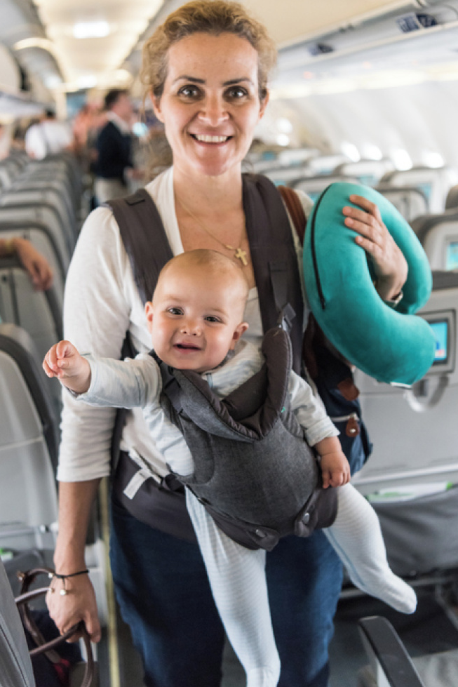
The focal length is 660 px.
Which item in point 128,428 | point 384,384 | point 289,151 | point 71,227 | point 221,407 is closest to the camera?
point 221,407

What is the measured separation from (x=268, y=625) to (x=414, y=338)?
2.21 ft

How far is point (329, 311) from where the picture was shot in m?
1.34

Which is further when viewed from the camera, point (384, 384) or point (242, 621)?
point (384, 384)

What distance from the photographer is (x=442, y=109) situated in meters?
9.23

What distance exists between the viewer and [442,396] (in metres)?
2.12

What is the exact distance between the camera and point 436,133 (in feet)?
32.4

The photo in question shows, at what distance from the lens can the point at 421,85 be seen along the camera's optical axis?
30.1 feet

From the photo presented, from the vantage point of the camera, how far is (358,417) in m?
1.53

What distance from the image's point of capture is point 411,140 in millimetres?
10872

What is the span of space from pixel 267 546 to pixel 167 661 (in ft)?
1.34

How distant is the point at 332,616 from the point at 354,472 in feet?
1.11

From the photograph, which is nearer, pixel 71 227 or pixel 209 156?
pixel 209 156

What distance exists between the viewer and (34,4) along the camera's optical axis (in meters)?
8.39

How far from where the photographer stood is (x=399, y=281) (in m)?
1.42

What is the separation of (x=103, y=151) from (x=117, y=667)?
6123mm

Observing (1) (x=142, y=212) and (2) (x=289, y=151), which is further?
(2) (x=289, y=151)

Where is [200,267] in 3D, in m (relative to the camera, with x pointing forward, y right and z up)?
(1.19, -0.05, 0.14)

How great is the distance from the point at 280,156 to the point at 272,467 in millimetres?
9785

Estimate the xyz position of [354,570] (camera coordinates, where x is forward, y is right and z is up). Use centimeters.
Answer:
(148, 28, -51)

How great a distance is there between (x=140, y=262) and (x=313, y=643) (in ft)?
3.06

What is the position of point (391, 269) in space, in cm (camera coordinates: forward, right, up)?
(139, 34, 16)

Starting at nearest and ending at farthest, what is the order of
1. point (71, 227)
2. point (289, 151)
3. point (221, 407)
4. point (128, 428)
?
point (221, 407), point (128, 428), point (71, 227), point (289, 151)
